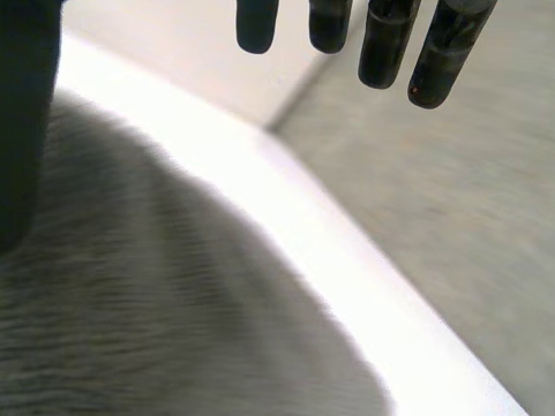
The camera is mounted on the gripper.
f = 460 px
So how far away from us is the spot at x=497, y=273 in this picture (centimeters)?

Approx. 61.2 cm

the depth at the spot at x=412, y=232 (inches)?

Approx. 27.4 in

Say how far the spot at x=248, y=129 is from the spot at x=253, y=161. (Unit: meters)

Approx. 0.132 m

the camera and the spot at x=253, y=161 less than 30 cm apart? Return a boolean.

False

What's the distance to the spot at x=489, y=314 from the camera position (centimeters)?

Approx. 60.7 cm

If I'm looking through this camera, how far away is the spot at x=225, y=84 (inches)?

Approx. 31.3 in

